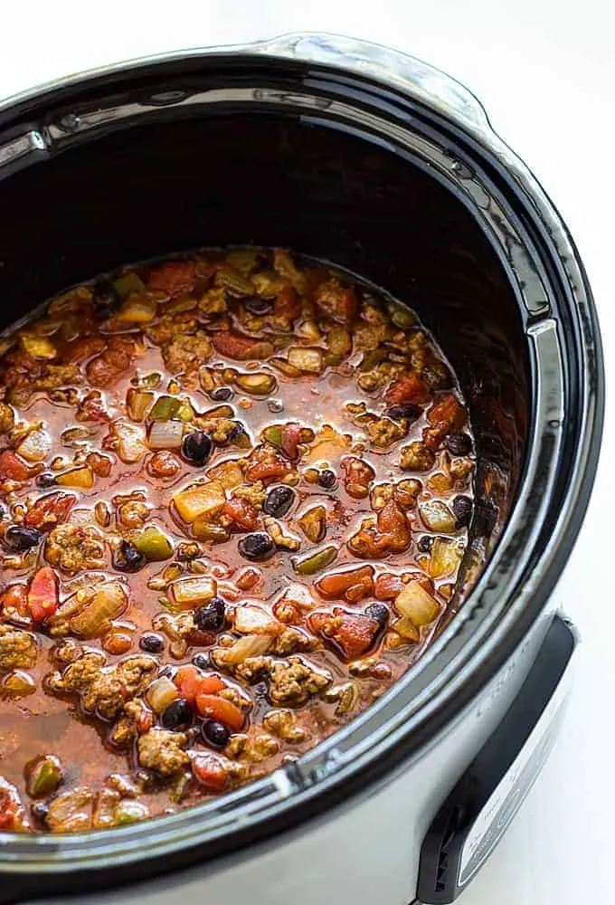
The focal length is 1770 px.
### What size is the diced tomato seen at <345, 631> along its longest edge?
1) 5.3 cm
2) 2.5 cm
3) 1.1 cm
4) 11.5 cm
2

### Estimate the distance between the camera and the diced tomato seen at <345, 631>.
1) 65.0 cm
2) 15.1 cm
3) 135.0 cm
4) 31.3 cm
1

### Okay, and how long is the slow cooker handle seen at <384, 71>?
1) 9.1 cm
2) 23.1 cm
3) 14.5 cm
1

